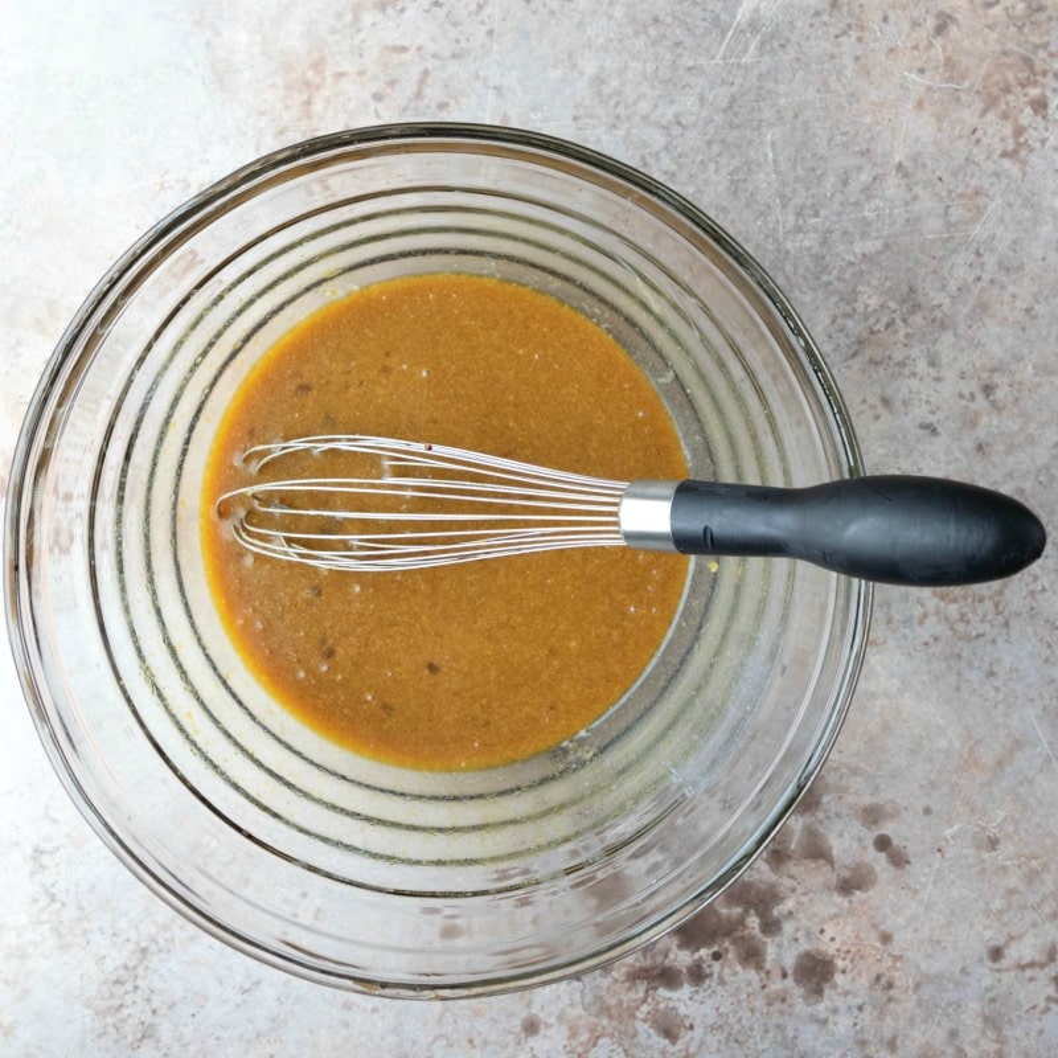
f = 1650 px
**Give me the range from the camera to the orange-brown liquid mixture near [460, 616]. Report lengths in centimeters. No need to be exact. Spell it out.**
Fifty-three centimetres.

**Determine the physical width of the orange-brown liquid mixture near [460, 616]. Report lengths in centimeters. No need to be exact. Spell it out.**
Sixteen centimetres.

